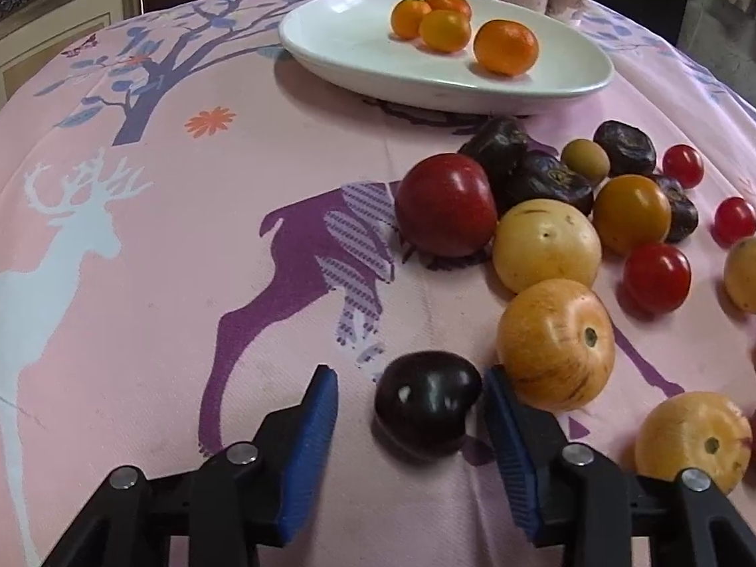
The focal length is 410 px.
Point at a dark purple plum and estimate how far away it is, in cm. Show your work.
Pixel: (426, 404)
Edge pixels: (378, 382), (467, 415)
Apparent size = √((467 - 378)² + (415 - 382)²) = 95 px
Real size ≈ 2.7 cm
Distance from the camera = focal length · real size / apparent size = 410 · 2.7 / 95 = 11.7 cm
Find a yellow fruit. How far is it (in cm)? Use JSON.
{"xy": [556, 345], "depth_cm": 10.9}
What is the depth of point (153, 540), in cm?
5.4
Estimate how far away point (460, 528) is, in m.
0.10
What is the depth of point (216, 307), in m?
0.14
